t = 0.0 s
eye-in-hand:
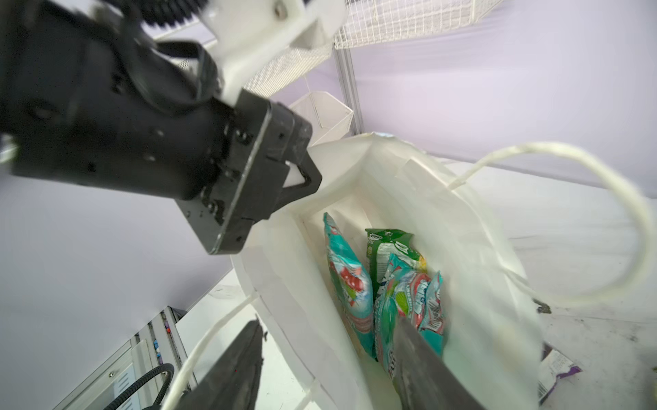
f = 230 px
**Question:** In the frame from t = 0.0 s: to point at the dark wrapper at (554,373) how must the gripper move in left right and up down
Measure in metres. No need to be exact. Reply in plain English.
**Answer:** Jog 0.28 metres to the right and 0.22 metres down.

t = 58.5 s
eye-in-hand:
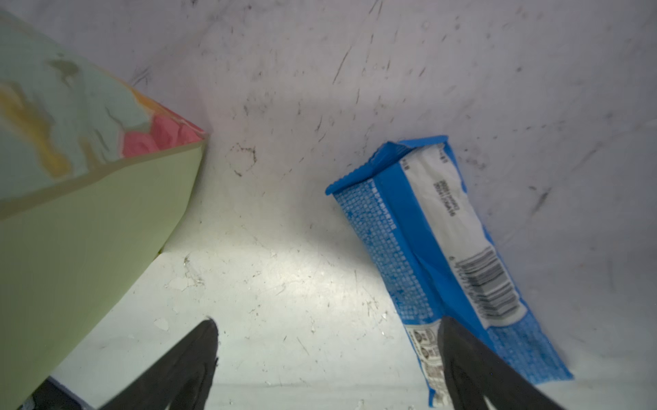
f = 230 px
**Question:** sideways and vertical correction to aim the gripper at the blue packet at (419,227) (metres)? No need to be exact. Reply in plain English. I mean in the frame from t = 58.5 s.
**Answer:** Roughly 0.05 metres to the right and 0.03 metres up.

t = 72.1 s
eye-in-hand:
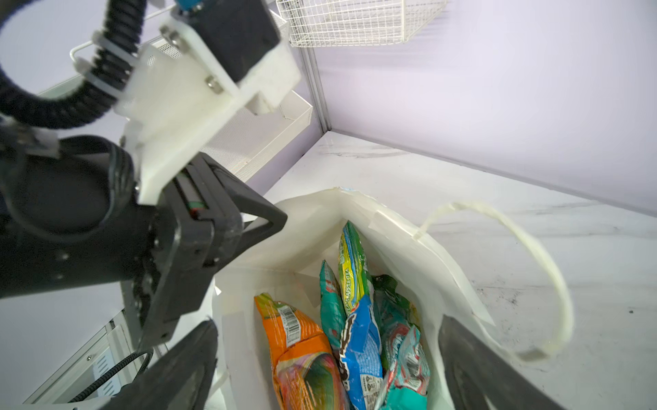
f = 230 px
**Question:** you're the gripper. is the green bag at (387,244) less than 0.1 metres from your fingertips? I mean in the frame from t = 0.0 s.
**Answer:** no

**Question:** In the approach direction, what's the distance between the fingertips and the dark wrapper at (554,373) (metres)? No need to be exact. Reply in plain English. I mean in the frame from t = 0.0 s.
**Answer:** 0.10 metres along the approach axis.

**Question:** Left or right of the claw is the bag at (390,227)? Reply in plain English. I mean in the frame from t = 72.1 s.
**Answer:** From what I can see, right.

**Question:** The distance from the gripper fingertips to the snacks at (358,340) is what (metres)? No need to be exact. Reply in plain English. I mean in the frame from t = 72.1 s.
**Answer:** 0.13 metres from the fingertips.

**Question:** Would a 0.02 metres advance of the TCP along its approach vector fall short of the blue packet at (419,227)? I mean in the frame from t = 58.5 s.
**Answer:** yes

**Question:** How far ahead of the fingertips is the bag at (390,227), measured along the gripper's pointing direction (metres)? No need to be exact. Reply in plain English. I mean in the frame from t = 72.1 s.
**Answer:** That'd be 0.10 metres.

